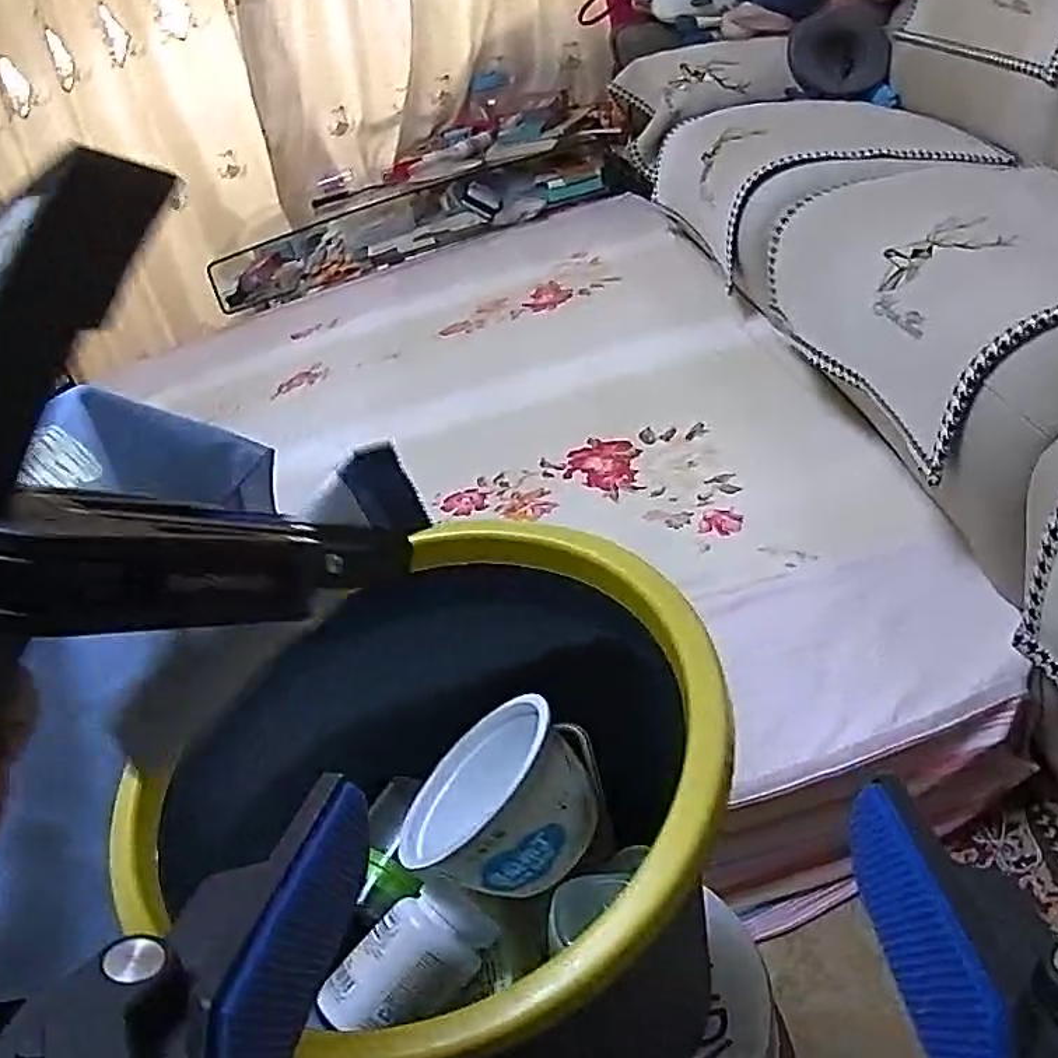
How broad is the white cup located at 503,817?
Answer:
76 mm
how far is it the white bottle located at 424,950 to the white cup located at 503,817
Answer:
74 mm
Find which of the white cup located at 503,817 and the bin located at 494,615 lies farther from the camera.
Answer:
The bin
